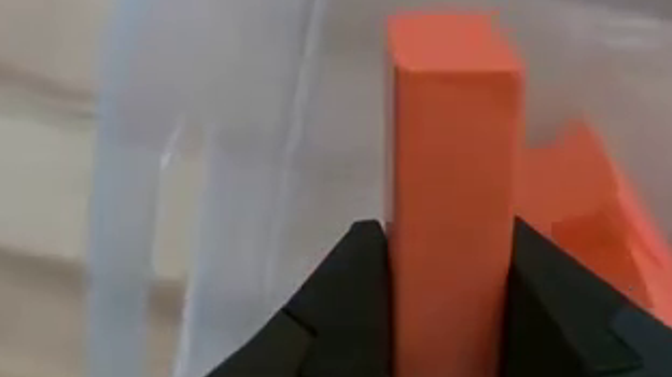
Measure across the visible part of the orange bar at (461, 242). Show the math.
True size ≈ 1.4 cm
Endpoints: (390, 242), (509, 242)
Apparent size = 509 − 390 = 119 px
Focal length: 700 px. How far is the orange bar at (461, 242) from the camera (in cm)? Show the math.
Distance from the camera = focal length × true size ÷ apparent size = 700 × 1.4 ÷ 119 = 8.2 cm
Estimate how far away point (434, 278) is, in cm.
8.6
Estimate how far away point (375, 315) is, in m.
0.07
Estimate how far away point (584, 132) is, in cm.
15.1
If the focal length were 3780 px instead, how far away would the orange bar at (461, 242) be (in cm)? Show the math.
Distance from the camera = focal length × true size ÷ apparent size = 3780 × 1.4 ÷ 119 = 44.5 cm
